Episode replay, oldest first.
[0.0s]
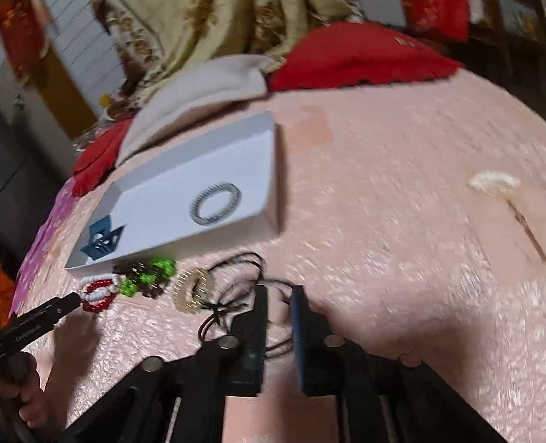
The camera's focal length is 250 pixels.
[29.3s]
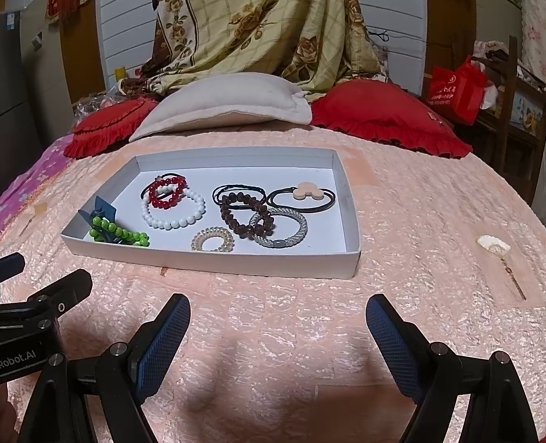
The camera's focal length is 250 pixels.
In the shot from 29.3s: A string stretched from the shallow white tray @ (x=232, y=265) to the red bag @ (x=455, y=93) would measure 1.166 m.
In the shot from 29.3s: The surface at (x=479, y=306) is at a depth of 0.161 m.
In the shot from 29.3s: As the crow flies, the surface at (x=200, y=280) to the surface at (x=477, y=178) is 0.505 m.
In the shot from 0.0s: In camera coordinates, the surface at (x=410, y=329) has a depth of 0.118 m.
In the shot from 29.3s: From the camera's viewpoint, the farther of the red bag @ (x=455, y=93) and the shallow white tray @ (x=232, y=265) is the red bag.
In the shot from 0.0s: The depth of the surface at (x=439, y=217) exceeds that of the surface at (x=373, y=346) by 0.037 m.
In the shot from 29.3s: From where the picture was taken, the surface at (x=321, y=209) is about 0.279 m away.
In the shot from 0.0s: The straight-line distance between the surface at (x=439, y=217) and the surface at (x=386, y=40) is 0.378 m.
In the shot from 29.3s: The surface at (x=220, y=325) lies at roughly 0.175 m from the camera.
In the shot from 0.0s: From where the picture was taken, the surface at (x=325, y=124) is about 0.304 m away.
